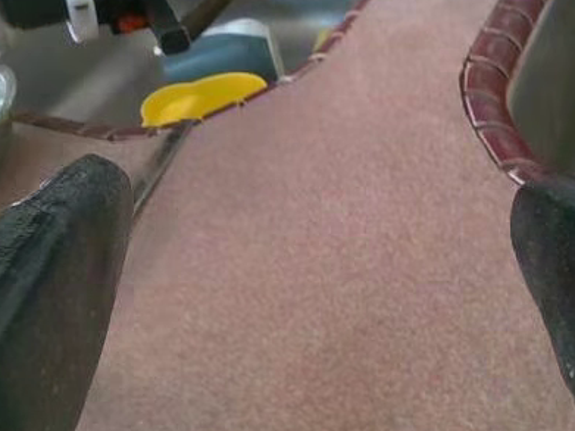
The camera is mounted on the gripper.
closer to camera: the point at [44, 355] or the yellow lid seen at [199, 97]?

the point at [44, 355]

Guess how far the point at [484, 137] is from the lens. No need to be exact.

19 centimeters

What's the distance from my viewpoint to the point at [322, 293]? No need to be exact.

17 centimeters

